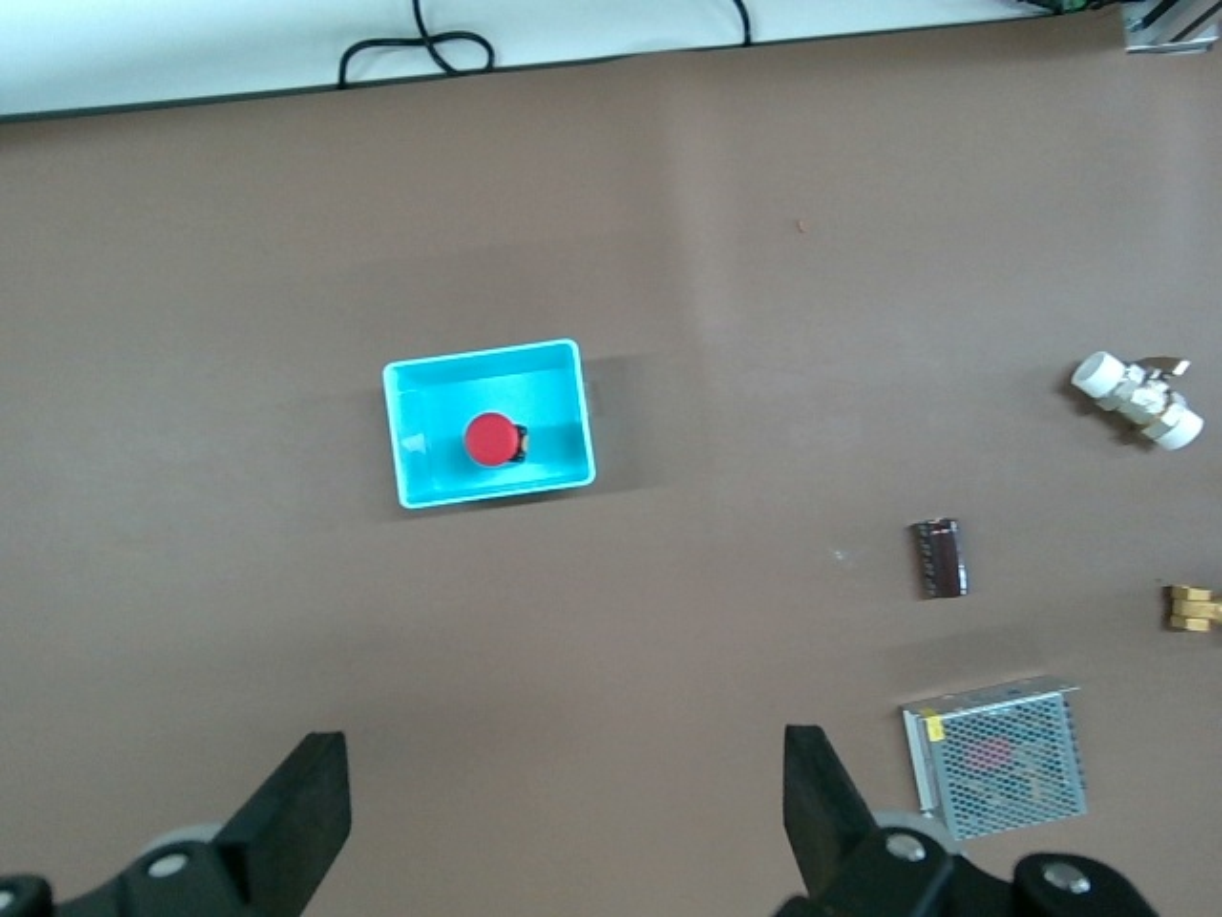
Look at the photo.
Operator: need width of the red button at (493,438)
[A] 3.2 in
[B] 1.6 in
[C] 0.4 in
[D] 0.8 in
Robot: [B]
